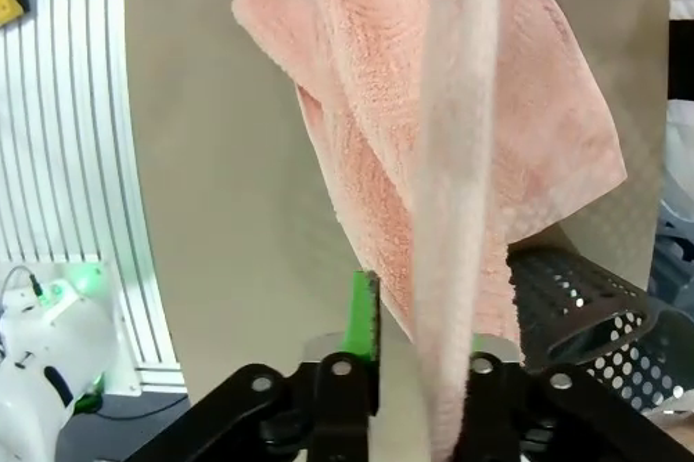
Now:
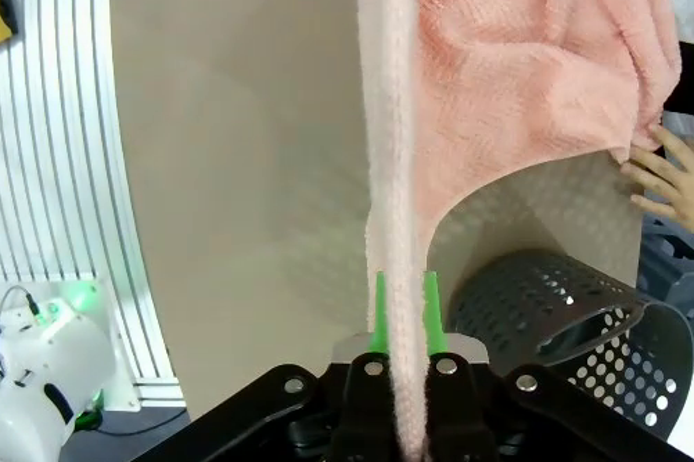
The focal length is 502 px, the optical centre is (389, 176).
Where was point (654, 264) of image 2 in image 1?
[664, 267]
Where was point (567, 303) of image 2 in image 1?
[578, 305]
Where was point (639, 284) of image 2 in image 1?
[649, 287]
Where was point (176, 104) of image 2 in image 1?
[188, 87]
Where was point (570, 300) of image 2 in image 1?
[580, 303]
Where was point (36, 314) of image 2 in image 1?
[39, 295]
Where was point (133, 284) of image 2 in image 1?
[138, 267]
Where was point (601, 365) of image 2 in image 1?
[609, 369]
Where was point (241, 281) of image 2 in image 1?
[248, 269]
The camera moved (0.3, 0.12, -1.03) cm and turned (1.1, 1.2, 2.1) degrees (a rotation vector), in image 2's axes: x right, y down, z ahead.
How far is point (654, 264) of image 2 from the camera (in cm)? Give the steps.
In image 1: (664, 267)
Lens distortion: too large to triangulate
Estimated depth ≈ 129.0 cm
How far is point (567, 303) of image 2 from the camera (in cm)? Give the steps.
In image 1: (578, 305)
Lens distortion: too large to triangulate
Estimated depth ≈ 38.5 cm
